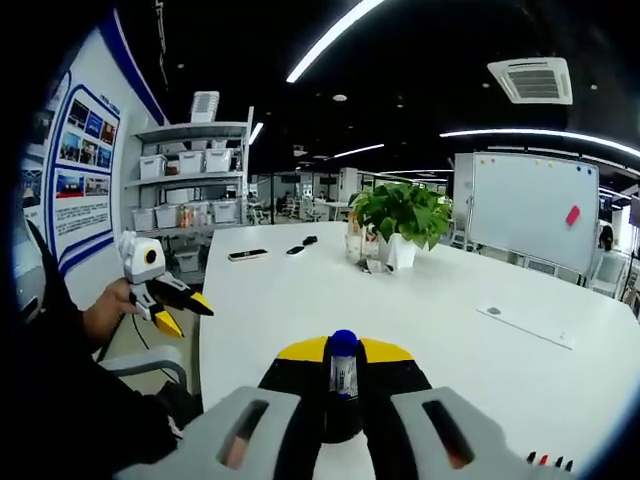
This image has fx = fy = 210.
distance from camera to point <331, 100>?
~3.03 meters
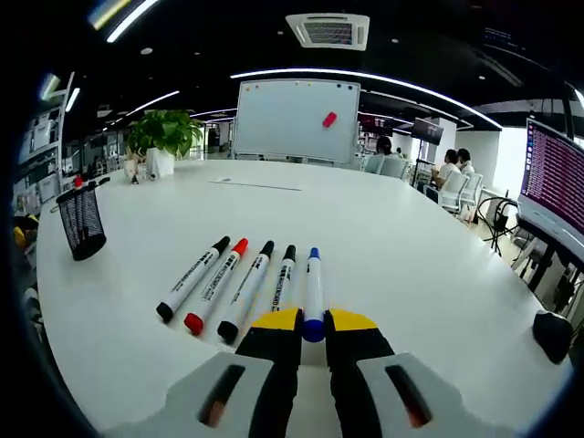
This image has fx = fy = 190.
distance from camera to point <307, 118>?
~1.18 meters
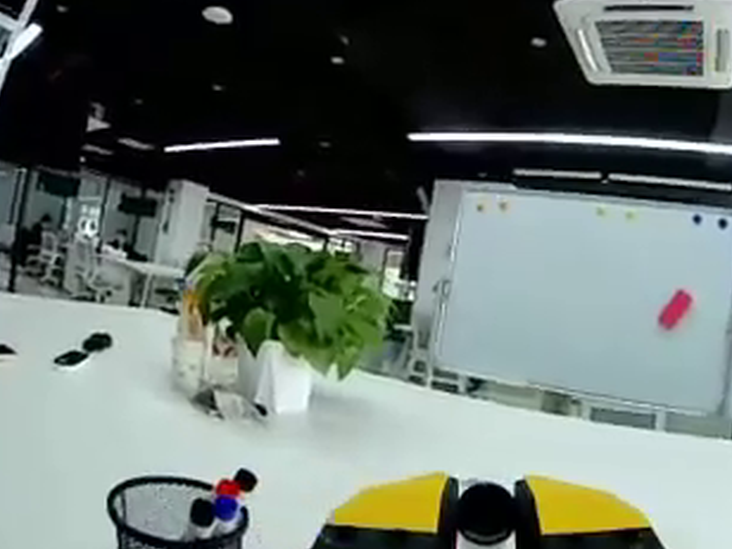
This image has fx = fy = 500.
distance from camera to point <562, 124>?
~3.92 meters
